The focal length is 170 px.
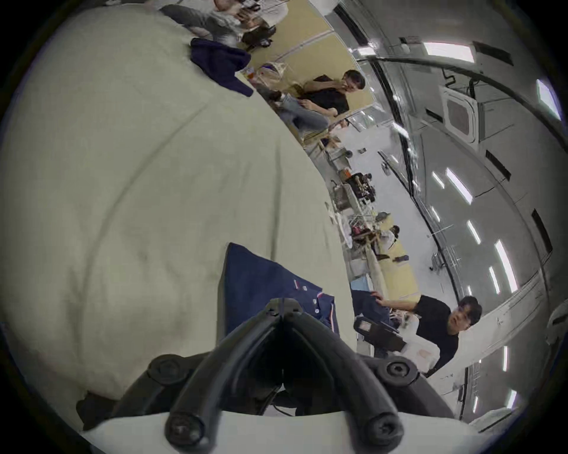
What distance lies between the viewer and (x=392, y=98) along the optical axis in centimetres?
437.0

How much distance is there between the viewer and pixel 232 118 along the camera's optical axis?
40.6cm

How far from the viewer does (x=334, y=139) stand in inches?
112.66

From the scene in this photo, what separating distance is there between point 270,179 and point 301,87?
4.685 feet

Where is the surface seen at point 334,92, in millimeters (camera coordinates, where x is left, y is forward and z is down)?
(-478, 1200, -1268)

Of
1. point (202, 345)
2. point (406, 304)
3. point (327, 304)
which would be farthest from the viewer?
point (406, 304)

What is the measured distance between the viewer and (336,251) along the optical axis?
0.772 metres

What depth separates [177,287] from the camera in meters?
0.160

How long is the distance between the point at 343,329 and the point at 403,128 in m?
7.700

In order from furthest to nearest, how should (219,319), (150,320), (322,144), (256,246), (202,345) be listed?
1. (322,144)
2. (256,246)
3. (219,319)
4. (202,345)
5. (150,320)

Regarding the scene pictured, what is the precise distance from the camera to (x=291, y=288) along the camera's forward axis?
13.17 inches

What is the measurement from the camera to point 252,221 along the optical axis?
325 millimetres

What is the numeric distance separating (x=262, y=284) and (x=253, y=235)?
94 mm

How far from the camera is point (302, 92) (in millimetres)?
1244

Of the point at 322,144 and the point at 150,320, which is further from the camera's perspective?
the point at 322,144

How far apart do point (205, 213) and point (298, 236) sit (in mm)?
292

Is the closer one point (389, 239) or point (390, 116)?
point (389, 239)

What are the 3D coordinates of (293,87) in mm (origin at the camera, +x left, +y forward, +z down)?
(-81, 1149, -1245)

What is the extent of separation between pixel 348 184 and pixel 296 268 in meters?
4.451

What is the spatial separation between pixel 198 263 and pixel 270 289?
13.6cm

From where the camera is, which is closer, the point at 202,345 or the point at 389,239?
the point at 202,345

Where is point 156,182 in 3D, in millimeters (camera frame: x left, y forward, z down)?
(170, 177, -61)

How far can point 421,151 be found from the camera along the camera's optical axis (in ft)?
19.923
